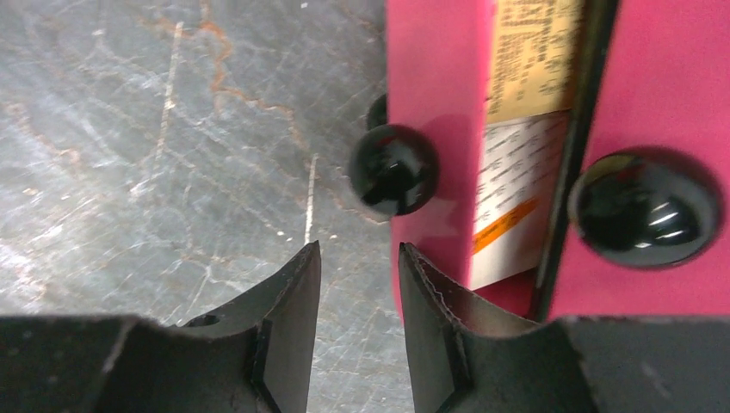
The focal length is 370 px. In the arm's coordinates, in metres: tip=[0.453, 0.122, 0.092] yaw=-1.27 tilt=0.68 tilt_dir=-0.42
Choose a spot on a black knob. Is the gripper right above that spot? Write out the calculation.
Black knob: pixel (393, 161)
Spot straight below the gripper: (295, 190)
Error right in the picture ~ -0.002 m
Error up in the picture ~ 0.044 m
Picture right, in the arm's axes = (cos(yaw), sin(yaw)) = (cos(-1.27), sin(-1.27)) = (0.296, -0.955)
Picture up, in the arm's axes = (-sin(yaw), cos(yaw)) = (0.955, 0.296)
Move = error right * picture right + error up * picture up = -0.002 * (0.296, -0.955) + 0.044 * (0.955, 0.296) = (0.041, 0.015) m
New position = tip + move = (0.453, 0.122) + (0.041, 0.015) = (0.494, 0.137) m
Distance to move = sqrt(0.041**2 + 0.015**2) = 0.044 m
Lined up (within 0.02 m)? 0.044 >= 0.02, so no
